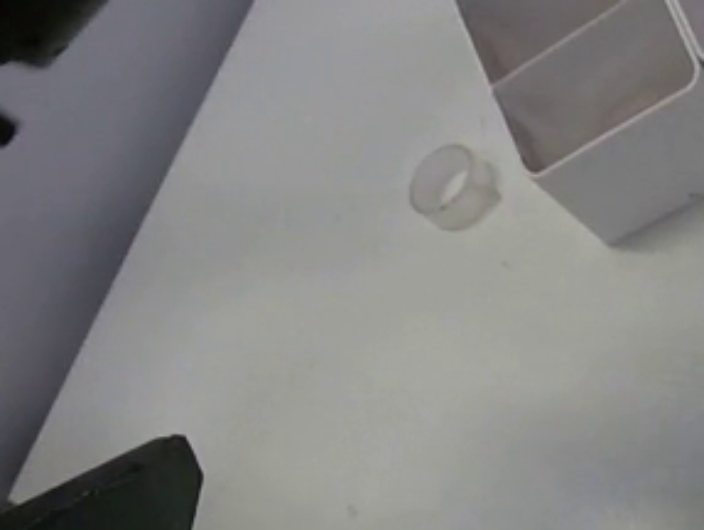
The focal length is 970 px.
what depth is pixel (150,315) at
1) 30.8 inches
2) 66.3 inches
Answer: 1
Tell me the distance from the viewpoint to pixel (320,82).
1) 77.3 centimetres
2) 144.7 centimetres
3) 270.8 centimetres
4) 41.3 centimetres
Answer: 1
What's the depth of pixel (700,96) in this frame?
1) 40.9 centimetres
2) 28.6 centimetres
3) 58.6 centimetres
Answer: 1
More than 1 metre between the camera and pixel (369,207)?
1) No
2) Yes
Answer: 1
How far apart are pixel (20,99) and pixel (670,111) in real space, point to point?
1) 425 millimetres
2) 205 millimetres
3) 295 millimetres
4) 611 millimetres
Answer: 4
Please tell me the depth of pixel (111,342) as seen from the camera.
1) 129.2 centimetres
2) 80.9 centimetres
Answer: 2
